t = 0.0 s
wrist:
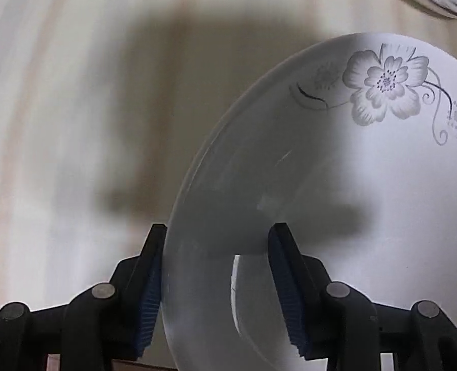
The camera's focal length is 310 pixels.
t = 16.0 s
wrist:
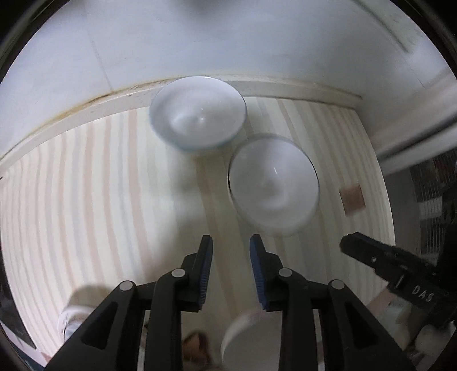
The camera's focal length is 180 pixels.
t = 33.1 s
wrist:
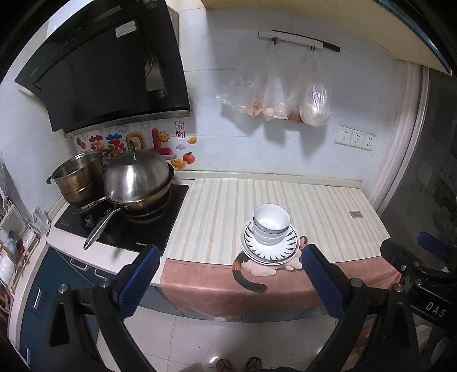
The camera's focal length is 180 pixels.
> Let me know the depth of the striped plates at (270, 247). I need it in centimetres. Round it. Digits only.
54
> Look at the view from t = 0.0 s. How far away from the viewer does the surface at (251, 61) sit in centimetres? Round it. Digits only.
19
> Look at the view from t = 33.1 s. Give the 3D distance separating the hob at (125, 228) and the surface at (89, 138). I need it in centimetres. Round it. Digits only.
65
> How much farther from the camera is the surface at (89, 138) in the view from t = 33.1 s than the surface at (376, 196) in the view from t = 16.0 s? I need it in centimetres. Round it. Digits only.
44
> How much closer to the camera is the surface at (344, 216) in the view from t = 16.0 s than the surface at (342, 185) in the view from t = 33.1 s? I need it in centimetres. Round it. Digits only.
57
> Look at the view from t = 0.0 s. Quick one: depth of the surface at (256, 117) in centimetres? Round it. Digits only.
10
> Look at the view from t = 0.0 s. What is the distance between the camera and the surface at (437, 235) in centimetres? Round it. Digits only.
14
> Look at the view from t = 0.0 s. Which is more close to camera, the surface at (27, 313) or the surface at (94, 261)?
surface at (27, 313)
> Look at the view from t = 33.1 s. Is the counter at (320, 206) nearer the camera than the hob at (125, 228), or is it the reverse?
hob
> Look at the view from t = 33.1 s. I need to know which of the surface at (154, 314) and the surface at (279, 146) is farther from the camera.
surface at (154, 314)
